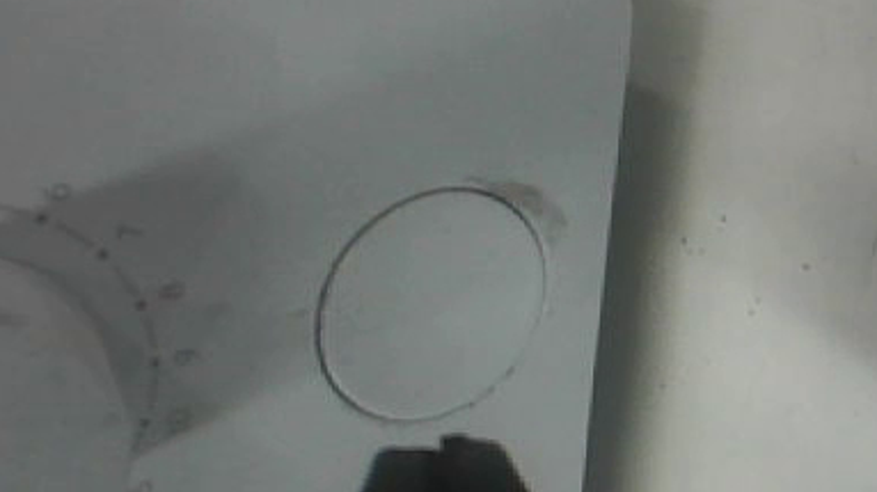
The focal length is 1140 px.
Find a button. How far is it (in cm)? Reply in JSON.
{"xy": [433, 305], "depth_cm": 16.1}
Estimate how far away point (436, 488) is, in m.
0.104
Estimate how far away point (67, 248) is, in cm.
13.5
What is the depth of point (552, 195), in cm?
16.4
